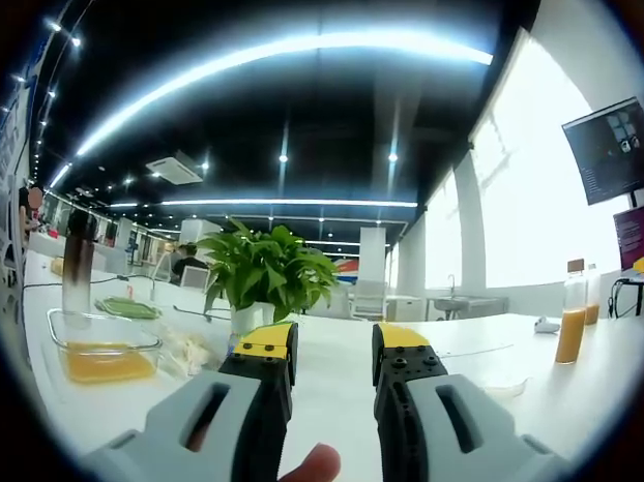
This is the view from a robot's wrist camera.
(1) Is the spot at x=464, y=233 at a shallower depth than the spot at x=156, y=321? Answer in JSON.
Solution: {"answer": false}
(2) Range to the spot at x=189, y=126 in metres? Roughly is fine. Answer in JSON.
Solution: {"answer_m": 2.5}
(3) Which of the spot at x=460, y=128 or the spot at x=439, y=354 is the shorter distance from the camera? Answer in JSON.
Solution: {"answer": "spot at x=439, y=354"}
